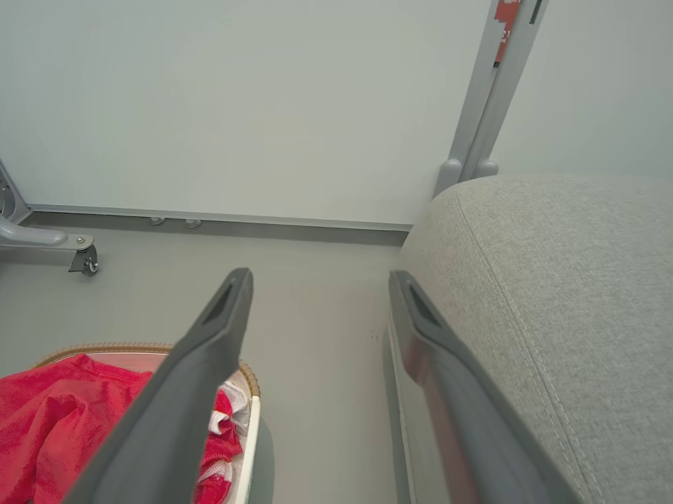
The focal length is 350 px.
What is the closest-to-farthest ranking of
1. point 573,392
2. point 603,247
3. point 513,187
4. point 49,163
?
point 573,392, point 603,247, point 513,187, point 49,163

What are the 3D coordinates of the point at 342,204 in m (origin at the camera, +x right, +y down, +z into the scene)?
(0.012, -0.103, 0.743)

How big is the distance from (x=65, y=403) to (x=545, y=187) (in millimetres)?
545

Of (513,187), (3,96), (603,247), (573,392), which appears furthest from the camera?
(3,96)

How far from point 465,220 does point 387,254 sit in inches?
17.33

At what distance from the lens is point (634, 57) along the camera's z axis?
0.564m

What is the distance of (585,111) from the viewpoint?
24.55 inches

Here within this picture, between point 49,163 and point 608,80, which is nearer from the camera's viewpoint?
point 608,80

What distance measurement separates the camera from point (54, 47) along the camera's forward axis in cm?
53.0

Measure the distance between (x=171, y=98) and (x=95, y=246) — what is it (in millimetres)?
413

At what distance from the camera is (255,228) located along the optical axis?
0.851 m

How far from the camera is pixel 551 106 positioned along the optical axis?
2.031 ft

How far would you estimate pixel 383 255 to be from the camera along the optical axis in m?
0.802

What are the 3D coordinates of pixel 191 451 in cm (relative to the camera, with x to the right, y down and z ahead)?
(-2.9, 4.0, 6.6)

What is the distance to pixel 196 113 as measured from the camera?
612 millimetres

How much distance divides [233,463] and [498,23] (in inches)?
28.30

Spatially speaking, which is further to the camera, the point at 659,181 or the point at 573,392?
the point at 659,181

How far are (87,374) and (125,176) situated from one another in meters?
0.454

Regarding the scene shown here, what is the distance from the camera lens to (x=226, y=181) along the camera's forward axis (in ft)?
2.312

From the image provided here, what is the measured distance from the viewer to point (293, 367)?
1.888 ft

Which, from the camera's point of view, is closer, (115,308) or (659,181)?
(659,181)

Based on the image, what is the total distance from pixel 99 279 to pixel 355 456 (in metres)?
0.610

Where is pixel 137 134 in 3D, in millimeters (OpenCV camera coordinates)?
(-386, -231, 635)
